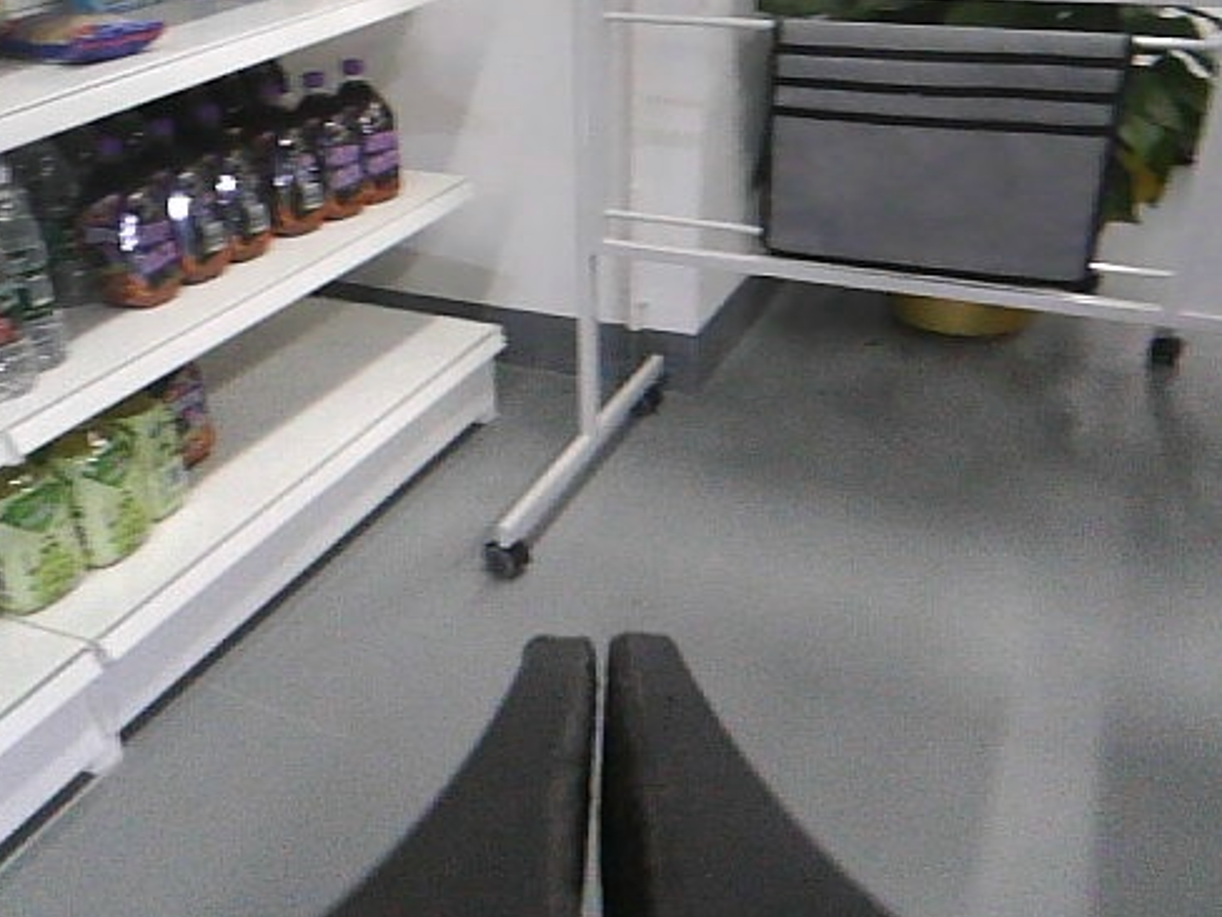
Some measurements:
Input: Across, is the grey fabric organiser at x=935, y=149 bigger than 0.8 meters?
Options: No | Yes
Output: No
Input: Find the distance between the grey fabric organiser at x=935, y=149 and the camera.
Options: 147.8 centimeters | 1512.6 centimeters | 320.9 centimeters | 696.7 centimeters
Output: 147.8 centimeters
